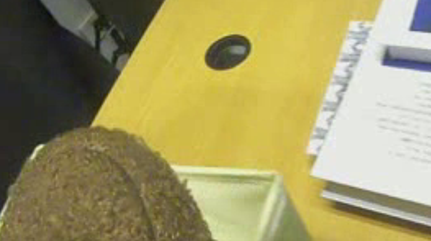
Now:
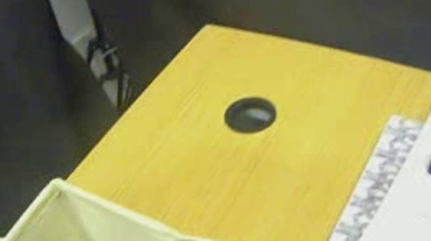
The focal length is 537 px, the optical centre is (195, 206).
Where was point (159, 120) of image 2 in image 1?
[148, 76]
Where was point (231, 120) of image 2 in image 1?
[212, 61]
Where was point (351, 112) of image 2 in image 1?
[317, 28]
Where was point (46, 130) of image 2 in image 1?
[69, 115]
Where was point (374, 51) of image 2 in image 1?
out of view
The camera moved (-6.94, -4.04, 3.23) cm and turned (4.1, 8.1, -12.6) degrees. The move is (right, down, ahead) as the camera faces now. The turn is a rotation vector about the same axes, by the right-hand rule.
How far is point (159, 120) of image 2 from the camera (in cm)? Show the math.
Match in image 1: (148, 76)
Lens distortion: too large to triangulate
Depth by eye ≈ 61.8 cm
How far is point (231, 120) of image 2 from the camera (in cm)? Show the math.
Match in image 1: (212, 61)
Lens distortion: too large to triangulate
Depth by eye ≈ 59.1 cm
